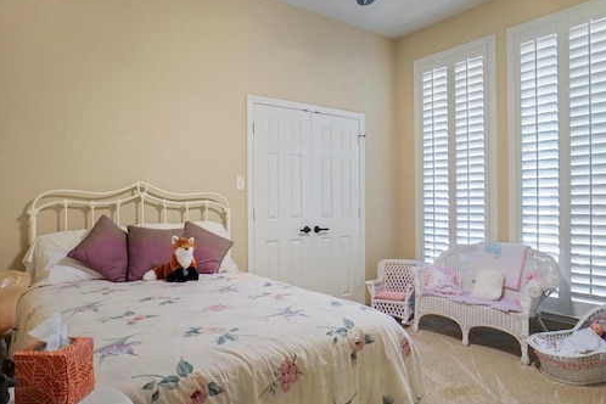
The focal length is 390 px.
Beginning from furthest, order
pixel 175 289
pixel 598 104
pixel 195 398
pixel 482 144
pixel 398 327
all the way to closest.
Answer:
1. pixel 482 144
2. pixel 598 104
3. pixel 175 289
4. pixel 398 327
5. pixel 195 398

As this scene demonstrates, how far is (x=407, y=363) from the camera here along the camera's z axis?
71.2 inches

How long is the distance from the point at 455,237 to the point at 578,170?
1277mm

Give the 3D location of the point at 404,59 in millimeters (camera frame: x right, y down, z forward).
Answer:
(1189, -1665, 4536)

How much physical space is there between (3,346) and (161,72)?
259cm

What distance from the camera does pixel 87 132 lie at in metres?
2.91

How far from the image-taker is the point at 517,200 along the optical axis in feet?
11.3

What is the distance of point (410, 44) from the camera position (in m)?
4.46

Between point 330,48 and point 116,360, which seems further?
point 330,48

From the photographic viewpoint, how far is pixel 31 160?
8.90ft

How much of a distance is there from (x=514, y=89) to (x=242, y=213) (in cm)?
269

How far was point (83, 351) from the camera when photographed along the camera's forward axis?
101 centimetres

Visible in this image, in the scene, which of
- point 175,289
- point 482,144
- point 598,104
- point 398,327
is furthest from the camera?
point 482,144

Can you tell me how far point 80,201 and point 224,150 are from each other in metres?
1.16

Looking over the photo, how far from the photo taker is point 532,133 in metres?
3.33

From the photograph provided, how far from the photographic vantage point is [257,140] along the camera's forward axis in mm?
3643

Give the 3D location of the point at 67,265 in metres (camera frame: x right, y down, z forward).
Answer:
(-1.44, 0.39, 2.52)

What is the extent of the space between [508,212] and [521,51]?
1444 millimetres

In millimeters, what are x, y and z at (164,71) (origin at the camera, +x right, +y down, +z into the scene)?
(-1092, -1041, 3215)

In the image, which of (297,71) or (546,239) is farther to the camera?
(297,71)

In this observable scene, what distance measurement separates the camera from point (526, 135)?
3382 mm

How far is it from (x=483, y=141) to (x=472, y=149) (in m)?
0.13

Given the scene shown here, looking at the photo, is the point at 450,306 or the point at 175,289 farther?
the point at 450,306
